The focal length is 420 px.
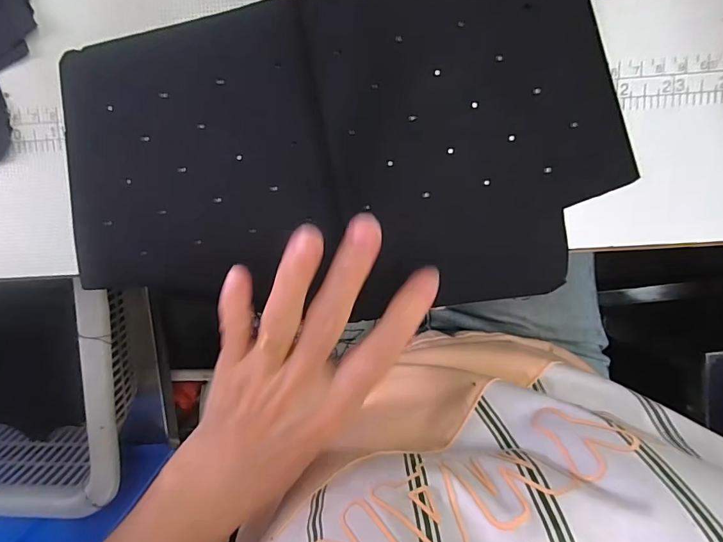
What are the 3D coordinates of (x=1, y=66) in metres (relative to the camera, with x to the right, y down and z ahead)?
(-0.184, -0.105, 0.199)

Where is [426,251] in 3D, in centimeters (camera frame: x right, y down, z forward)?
(3.3, -1.0, 22.1)

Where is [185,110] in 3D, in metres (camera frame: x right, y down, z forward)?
(-0.090, -0.082, 0.206)

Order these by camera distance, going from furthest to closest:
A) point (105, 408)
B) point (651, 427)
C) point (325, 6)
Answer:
point (105, 408) → point (651, 427) → point (325, 6)

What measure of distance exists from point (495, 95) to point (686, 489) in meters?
0.19

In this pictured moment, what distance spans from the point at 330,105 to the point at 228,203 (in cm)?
7.1

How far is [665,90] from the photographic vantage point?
214 mm

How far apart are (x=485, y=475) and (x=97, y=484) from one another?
334 millimetres

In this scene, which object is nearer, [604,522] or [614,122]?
[604,522]

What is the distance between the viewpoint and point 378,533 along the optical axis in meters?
0.18

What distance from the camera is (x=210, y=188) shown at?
0.21m

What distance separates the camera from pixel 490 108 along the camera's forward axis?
0.21 metres

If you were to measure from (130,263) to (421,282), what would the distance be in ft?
0.49

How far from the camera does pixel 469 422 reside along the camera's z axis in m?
0.25

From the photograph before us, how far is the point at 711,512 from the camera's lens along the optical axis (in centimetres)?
17.6

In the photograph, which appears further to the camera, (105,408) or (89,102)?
(105,408)

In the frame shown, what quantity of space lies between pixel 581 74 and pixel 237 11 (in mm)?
169

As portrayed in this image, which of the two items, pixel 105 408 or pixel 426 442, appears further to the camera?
pixel 105 408

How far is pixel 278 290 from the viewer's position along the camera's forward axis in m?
0.18

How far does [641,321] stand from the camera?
981mm

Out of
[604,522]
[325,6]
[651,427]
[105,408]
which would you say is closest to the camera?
[604,522]

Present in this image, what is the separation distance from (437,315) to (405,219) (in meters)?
0.20

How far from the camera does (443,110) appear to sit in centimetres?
21.2
